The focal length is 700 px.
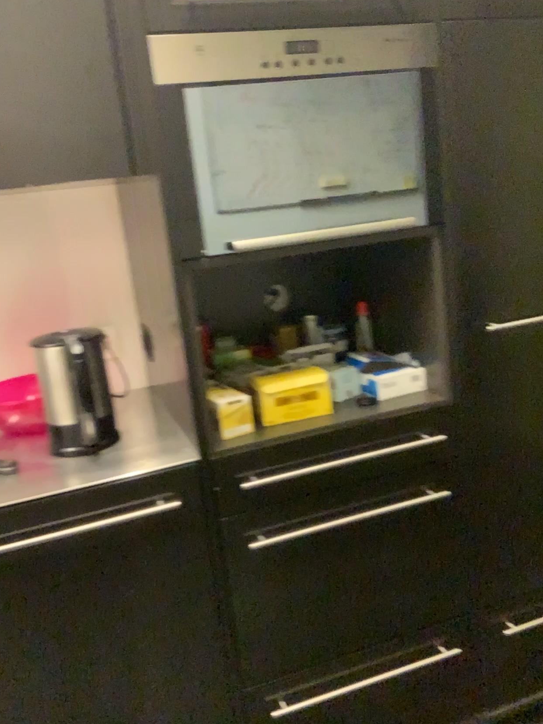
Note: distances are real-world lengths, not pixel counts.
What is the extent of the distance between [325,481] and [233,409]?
0.24 metres

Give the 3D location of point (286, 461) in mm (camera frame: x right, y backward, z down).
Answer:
(29, -1402, 198)

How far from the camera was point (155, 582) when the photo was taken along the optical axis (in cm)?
137

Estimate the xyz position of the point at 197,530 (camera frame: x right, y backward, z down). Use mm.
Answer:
(-143, -1376, 327)

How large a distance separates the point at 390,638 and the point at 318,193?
39.0 inches

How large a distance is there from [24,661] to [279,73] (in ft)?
3.84

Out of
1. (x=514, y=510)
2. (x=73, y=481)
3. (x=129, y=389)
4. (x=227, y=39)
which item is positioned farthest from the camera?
(x=129, y=389)

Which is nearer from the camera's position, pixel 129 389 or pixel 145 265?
pixel 145 265

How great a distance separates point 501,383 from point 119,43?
1081mm

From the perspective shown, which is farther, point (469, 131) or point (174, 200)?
point (469, 131)

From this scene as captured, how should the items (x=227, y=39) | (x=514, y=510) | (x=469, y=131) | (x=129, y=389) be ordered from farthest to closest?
(x=129, y=389)
(x=514, y=510)
(x=469, y=131)
(x=227, y=39)

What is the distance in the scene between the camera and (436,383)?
61.5 inches

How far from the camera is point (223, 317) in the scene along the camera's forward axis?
6.15 feet

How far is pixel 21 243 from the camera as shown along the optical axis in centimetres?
173

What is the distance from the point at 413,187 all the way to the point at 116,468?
793mm

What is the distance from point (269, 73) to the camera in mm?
1245

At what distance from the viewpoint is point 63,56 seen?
4.45ft

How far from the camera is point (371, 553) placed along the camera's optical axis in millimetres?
1524

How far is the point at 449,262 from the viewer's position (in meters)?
1.47

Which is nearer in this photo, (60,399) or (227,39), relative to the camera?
(227,39)

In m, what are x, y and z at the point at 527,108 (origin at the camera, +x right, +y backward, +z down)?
(0.53, -1.41, -0.52)

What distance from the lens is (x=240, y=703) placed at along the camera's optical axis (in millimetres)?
1491

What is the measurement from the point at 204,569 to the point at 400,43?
1.09 m
